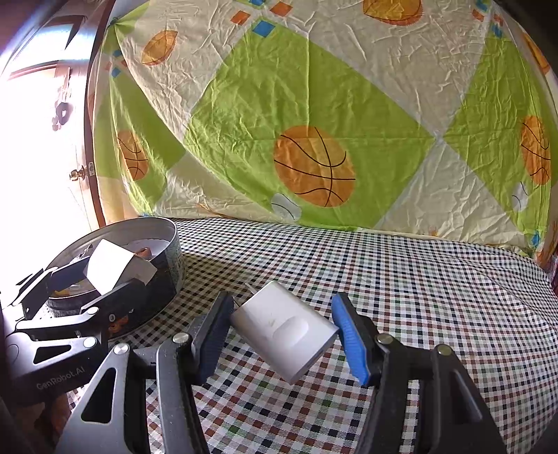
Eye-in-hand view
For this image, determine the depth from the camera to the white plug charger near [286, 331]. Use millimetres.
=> approximately 96 millimetres
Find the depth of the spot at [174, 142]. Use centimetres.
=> approximately 45.1 centimetres
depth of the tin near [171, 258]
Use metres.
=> approximately 0.246 metres
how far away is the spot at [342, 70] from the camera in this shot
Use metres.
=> approximately 0.276 metres
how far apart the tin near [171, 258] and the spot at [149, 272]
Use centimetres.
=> approximately 11.9 centimetres
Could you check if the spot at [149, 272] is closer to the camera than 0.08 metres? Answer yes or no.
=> no
